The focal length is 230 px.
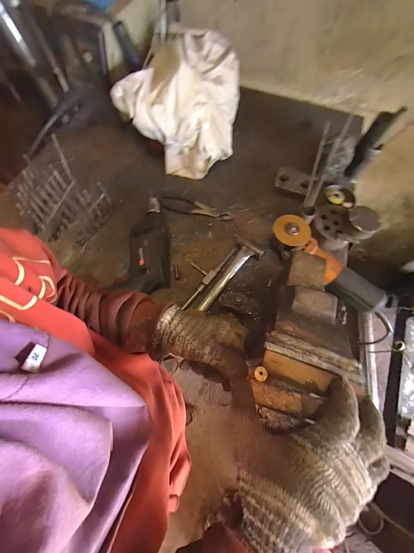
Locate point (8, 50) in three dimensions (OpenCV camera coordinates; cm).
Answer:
(-70.9, -80.3, 80.4)

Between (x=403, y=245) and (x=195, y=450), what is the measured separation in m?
1.386

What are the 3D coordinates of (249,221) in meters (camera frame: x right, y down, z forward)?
(0.113, -0.144, 0.595)

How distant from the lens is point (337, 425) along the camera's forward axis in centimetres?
21.2

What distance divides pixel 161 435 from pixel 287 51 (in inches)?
39.22

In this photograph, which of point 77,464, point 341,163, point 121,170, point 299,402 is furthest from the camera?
point 121,170

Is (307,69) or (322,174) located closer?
(322,174)

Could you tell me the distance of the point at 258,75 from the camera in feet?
2.476

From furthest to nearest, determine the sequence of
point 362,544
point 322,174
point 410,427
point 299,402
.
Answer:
point 362,544
point 410,427
point 322,174
point 299,402

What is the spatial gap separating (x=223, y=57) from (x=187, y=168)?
262 mm

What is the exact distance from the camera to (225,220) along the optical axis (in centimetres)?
59.2

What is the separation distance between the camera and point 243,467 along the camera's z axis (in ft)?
0.728

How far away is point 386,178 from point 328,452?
3.663 feet

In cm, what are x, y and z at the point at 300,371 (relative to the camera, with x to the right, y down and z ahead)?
(11.3, 11.5, 27.3)

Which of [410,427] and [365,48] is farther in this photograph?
[410,427]

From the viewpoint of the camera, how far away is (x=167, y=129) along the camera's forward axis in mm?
538

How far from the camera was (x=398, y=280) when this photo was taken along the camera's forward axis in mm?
1175

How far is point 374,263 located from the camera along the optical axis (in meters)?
1.195

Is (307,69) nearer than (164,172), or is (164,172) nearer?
(164,172)

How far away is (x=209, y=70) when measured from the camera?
1.799 ft

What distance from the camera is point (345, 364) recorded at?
0.896 feet

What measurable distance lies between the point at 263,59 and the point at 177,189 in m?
0.521

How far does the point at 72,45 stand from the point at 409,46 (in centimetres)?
84.4
